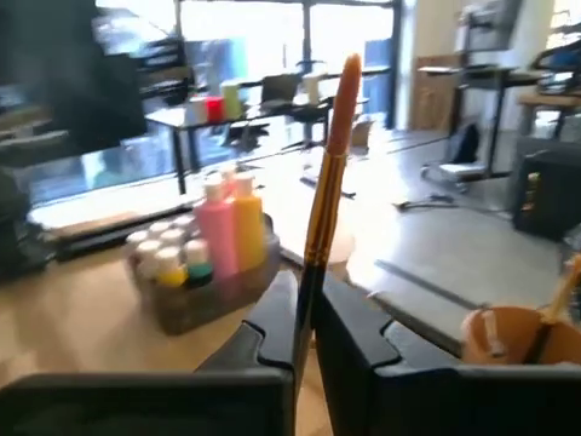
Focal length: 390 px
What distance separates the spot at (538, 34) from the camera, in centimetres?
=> 314 cm
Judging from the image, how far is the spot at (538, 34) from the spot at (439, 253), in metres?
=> 2.11 m
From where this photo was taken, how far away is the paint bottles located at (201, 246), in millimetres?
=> 479 mm
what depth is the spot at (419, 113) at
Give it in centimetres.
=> 492 cm
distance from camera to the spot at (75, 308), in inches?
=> 21 in
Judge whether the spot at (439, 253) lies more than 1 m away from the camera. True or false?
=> true
